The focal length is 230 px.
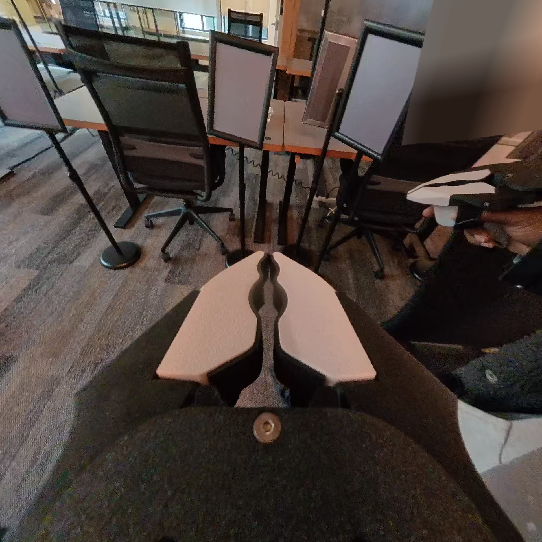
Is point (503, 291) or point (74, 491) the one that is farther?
point (503, 291)

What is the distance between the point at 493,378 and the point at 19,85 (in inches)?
60.24

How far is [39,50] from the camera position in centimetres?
224.9

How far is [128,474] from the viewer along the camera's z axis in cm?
4.2

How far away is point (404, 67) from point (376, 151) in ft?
0.716

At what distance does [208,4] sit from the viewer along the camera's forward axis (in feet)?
11.370

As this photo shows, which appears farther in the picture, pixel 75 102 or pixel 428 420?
pixel 75 102

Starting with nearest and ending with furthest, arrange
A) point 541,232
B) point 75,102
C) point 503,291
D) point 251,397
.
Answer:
point 541,232
point 503,291
point 251,397
point 75,102

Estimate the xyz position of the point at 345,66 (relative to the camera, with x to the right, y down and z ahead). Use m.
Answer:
(0.289, -0.791, 0.879)

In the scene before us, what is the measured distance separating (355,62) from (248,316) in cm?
95.3

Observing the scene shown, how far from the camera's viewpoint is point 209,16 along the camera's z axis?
3574mm

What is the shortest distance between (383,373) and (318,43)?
2970mm

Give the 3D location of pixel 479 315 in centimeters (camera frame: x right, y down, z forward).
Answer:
(54.1, 11.5, 59.1)

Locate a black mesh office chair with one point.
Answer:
(146, 117)

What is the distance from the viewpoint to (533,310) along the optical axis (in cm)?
55.3

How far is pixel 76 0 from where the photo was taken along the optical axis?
2764mm

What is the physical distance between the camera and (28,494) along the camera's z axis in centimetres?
81.0

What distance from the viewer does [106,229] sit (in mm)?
1352
